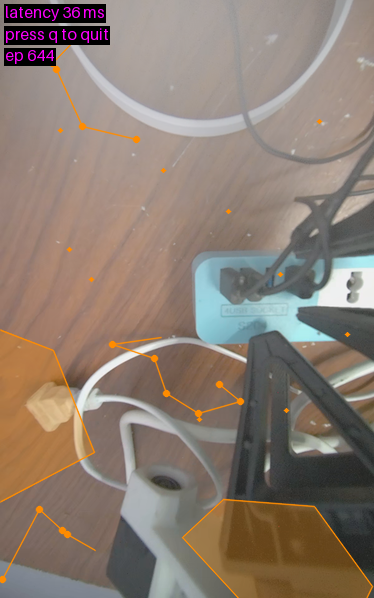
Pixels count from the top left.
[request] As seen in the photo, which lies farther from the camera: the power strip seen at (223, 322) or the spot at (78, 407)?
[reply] The spot at (78, 407)
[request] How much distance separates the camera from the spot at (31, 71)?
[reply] About 10.9 centimeters
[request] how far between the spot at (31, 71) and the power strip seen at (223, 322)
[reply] About 16.1 centimeters
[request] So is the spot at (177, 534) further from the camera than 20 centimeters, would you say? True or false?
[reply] False
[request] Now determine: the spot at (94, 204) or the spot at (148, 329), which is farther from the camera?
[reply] The spot at (148, 329)
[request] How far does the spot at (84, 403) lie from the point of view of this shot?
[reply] About 14.2 centimeters
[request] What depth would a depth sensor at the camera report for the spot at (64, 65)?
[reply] About 10.9 centimeters
